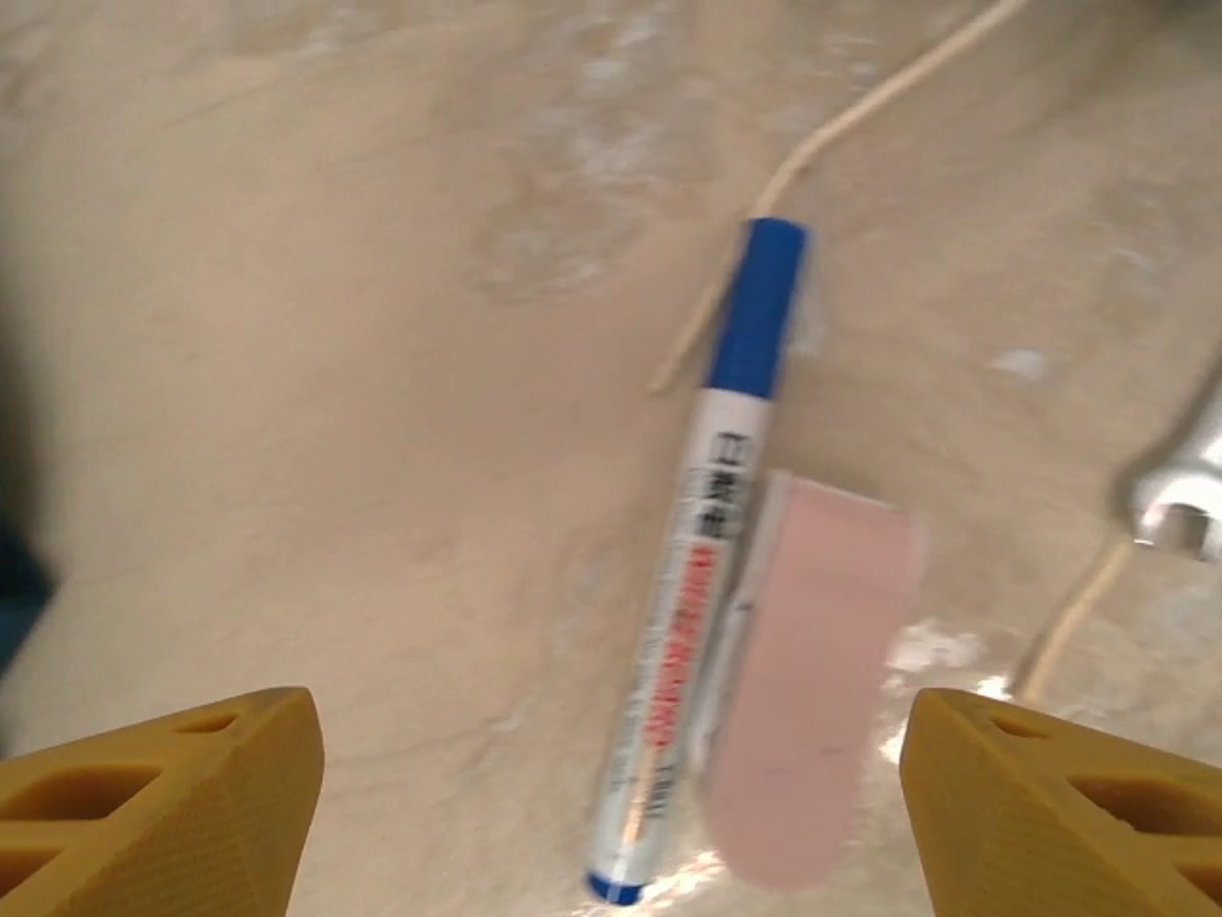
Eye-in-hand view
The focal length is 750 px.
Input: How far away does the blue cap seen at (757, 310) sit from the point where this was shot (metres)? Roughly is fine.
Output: 0.14 m
